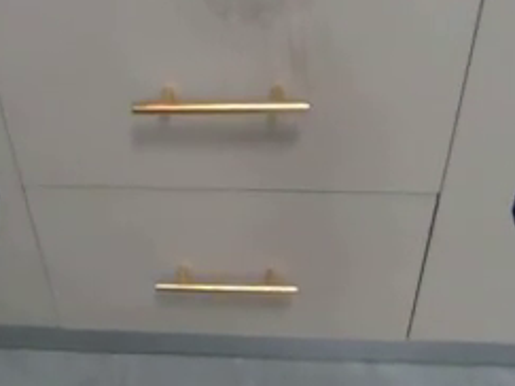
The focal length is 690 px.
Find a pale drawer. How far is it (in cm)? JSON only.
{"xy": [335, 242], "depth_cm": 67.5}
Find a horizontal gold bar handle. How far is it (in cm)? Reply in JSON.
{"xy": [191, 287], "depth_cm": 70.5}
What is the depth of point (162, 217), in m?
0.68
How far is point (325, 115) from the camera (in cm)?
58.5
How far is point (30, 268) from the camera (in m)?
0.75
